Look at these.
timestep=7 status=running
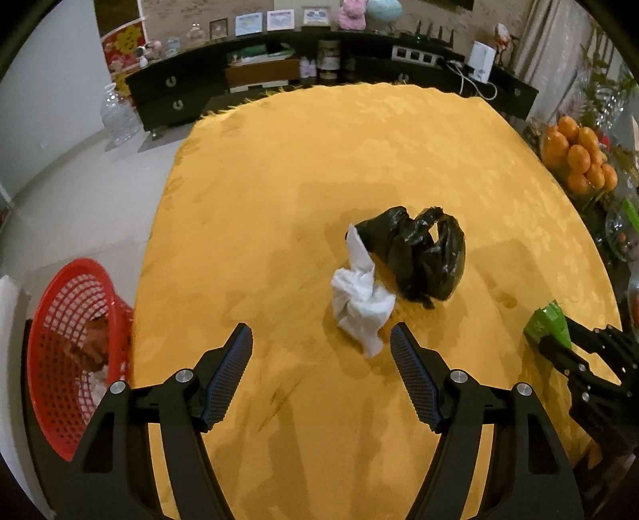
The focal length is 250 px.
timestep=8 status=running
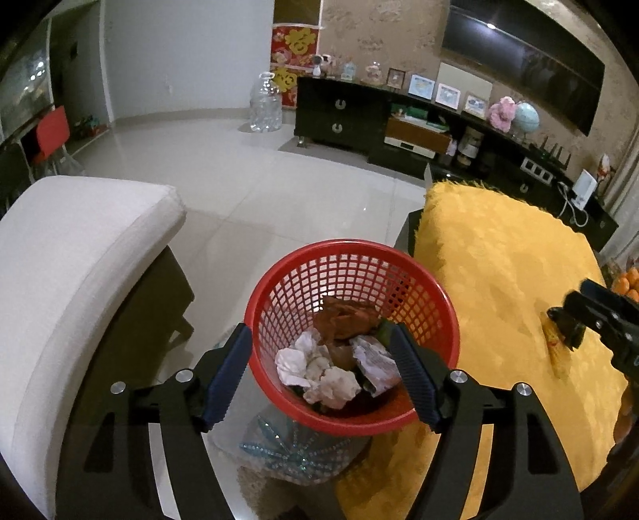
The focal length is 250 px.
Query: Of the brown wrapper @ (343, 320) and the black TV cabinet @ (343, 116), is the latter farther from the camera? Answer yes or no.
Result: yes
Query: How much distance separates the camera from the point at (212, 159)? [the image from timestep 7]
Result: About 0.252 meters.
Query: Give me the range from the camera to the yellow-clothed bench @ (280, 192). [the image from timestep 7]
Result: It's roughly 0.221 meters from the lens.
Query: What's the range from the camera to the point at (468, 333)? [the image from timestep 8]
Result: Maybe 0.233 meters.
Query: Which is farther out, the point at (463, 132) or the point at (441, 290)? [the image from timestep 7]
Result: My answer is the point at (463, 132).
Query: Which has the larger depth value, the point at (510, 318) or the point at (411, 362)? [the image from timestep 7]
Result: The farther one is the point at (510, 318).
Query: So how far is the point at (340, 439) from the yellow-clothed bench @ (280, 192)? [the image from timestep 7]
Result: Roughly 0.205 meters.
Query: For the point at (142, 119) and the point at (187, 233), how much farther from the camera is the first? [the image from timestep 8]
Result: 1.020 meters more distance.
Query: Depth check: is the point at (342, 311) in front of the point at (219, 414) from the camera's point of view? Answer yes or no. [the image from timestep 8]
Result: no
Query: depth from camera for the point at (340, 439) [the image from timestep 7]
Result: Roughly 0.123 meters from the viewpoint.
